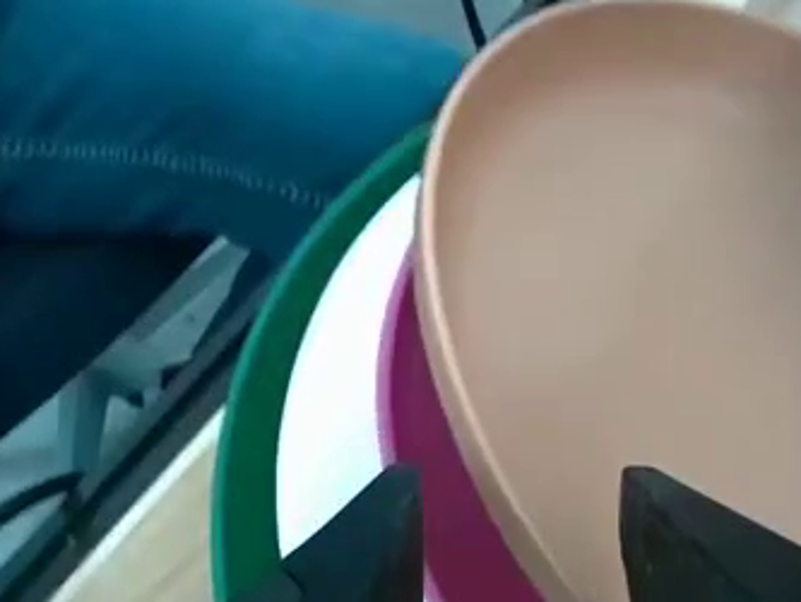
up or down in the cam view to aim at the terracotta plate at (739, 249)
up
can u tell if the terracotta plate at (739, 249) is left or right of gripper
right
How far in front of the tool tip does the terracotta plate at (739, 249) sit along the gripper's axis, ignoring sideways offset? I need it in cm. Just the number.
9.9
